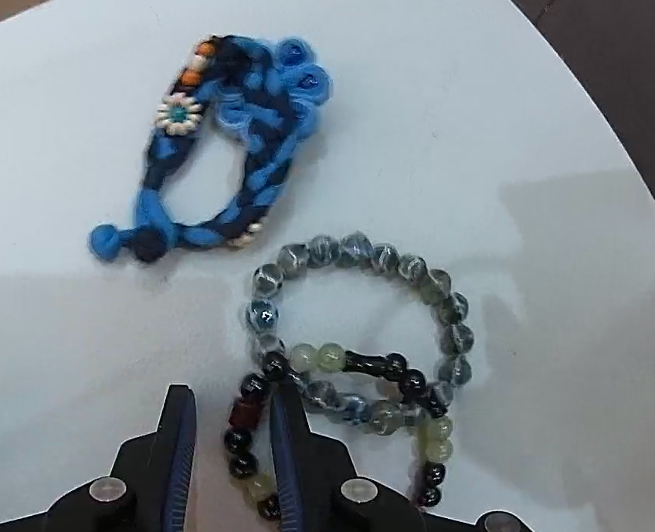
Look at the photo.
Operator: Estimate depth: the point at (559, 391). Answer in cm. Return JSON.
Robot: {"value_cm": 15.3}
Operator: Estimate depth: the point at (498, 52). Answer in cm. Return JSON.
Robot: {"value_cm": 19.5}
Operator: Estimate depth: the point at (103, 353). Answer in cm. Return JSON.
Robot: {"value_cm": 12.0}
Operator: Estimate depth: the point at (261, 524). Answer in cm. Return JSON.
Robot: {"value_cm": 11.8}
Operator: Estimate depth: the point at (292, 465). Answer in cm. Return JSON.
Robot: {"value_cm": 8.7}
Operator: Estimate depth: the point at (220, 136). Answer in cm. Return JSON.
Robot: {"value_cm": 14.8}
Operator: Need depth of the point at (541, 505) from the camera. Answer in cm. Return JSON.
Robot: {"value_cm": 14.0}
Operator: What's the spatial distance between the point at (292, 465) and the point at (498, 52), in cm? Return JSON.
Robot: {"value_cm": 19.5}
